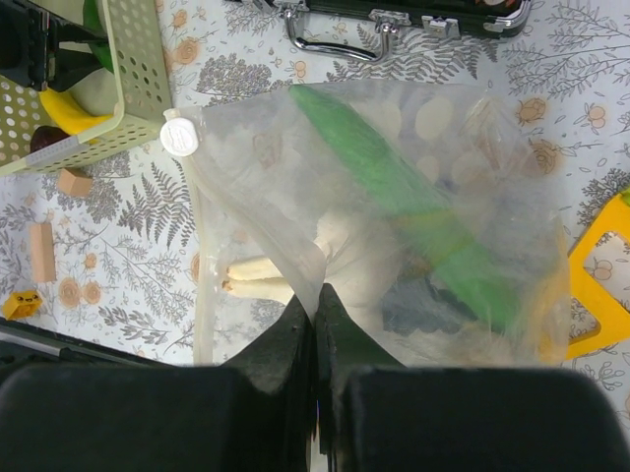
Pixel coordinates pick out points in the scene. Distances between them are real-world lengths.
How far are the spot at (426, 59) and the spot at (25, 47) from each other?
38.0 centimeters
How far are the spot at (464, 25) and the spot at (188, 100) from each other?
28.9 centimeters
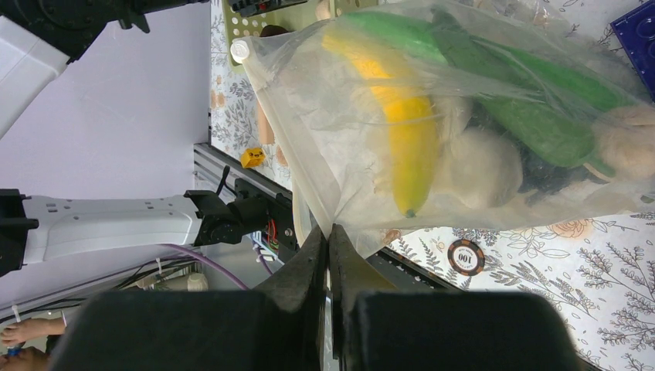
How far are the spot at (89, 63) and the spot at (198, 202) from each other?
35.9 centimeters
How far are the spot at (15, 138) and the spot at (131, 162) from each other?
18.9 centimeters
